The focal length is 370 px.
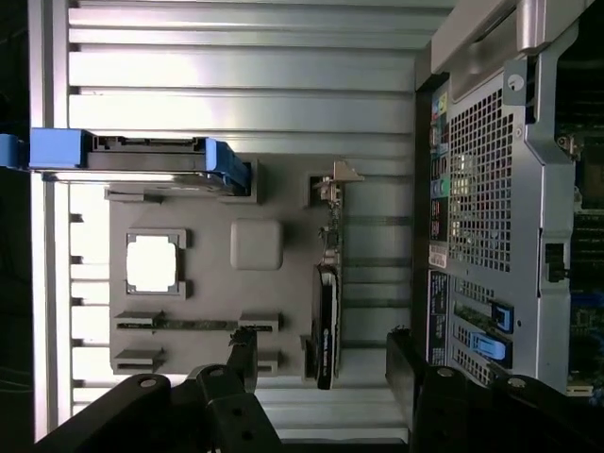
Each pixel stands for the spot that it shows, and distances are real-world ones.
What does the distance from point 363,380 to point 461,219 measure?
0.18 m

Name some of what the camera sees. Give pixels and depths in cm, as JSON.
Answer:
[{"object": "gpu", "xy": [325, 326], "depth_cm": 27.4}, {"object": "tray", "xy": [208, 212], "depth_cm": 34.5}]

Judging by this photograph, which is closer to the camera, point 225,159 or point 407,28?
point 225,159

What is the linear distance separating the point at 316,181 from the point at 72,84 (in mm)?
251

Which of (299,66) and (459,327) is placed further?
(299,66)

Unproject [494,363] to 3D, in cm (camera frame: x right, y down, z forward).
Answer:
(11.9, 8.2, 22.6)

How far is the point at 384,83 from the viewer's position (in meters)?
0.35

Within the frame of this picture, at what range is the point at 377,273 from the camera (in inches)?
13.92

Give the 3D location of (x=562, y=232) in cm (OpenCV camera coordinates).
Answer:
(13.2, 0.1, 18.6)

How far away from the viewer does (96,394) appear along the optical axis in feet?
1.17

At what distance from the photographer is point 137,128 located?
0.35 meters

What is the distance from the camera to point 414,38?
1.131ft

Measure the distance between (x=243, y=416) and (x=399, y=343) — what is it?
2.77 inches

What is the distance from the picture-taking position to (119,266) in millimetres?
341

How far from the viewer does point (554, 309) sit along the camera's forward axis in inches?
7.35

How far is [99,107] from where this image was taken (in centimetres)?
34.8

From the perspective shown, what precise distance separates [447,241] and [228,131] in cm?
21.8

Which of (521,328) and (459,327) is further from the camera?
(459,327)
